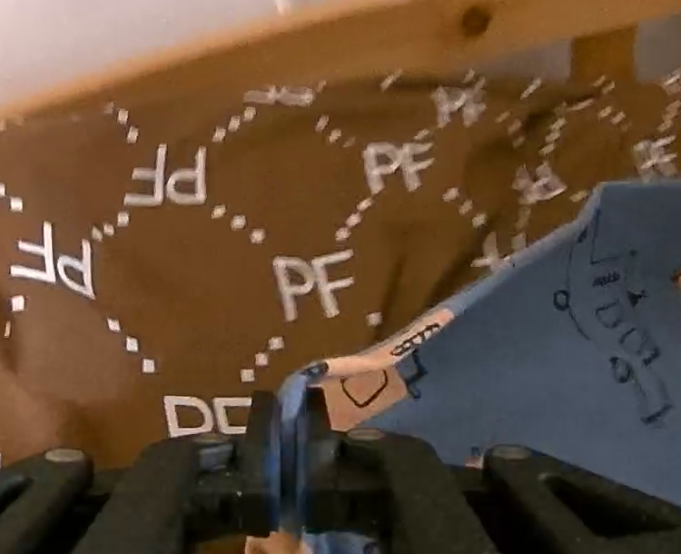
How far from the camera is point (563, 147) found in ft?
1.198

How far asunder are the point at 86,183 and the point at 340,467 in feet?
0.586

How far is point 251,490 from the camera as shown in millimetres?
100

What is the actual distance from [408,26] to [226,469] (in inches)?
12.33

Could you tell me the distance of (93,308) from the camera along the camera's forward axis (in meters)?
0.212

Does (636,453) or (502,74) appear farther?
(502,74)

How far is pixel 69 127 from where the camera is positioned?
0.251 meters

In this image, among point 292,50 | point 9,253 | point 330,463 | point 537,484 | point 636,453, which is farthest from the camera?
point 292,50

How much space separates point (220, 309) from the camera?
24.1 centimetres

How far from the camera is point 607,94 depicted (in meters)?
0.399

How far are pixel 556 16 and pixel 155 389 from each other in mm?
334

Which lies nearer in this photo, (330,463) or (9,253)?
(330,463)

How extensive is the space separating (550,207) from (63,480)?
0.989 ft

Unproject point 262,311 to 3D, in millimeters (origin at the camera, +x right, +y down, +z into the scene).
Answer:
(-29, 13, 248)

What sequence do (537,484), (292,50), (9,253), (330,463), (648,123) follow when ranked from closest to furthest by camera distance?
(537,484)
(330,463)
(9,253)
(292,50)
(648,123)

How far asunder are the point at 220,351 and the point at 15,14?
258 millimetres

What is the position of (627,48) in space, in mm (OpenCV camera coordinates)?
(203, -155, 420)

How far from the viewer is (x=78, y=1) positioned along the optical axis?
352mm

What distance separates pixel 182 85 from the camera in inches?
13.06

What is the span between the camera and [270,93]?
30.4 centimetres

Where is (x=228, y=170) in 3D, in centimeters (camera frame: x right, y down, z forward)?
(-4.6, -4.4, 27.5)

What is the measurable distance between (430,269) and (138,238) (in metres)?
0.121
